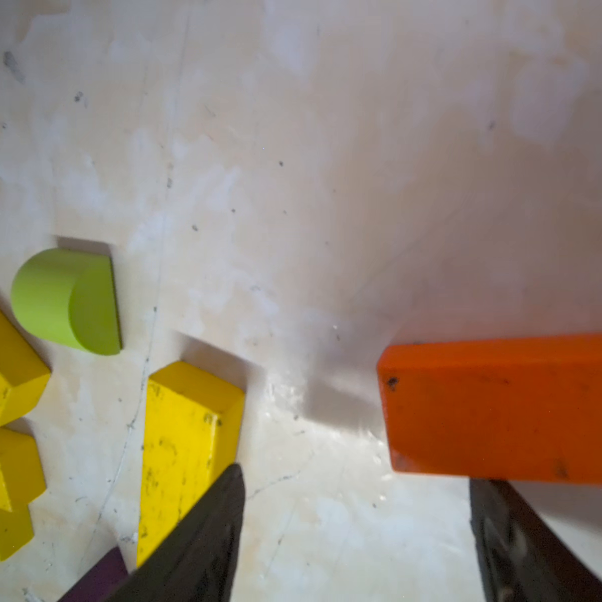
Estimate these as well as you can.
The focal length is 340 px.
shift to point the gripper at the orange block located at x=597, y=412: right: 2.1 inches, up: 1.4 inches
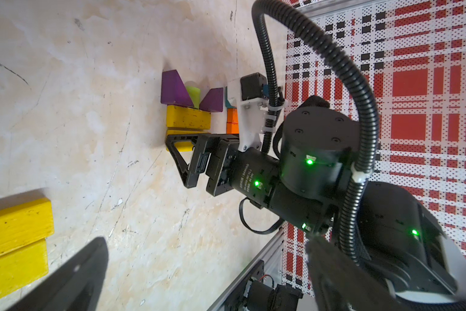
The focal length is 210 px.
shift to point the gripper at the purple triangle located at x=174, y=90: left: 1.7 inches, up: 0.4 inches
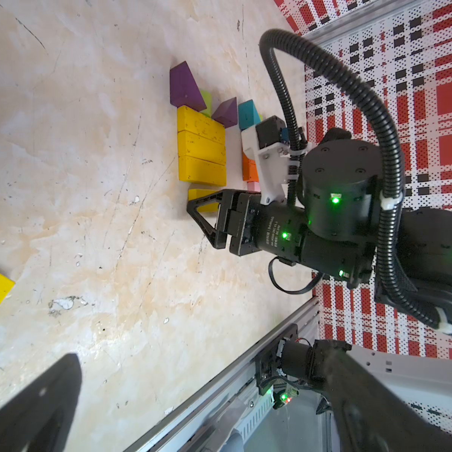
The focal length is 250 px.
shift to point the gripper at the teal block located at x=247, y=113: right: 3.0 inches, up: 1.9 inches
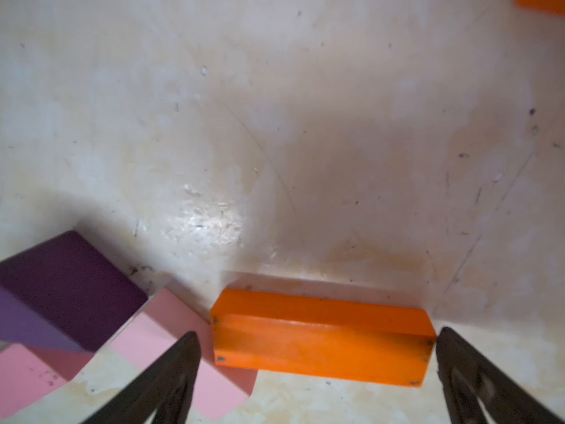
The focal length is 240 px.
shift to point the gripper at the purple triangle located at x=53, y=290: left: 3.7 inches, up: 1.0 inches
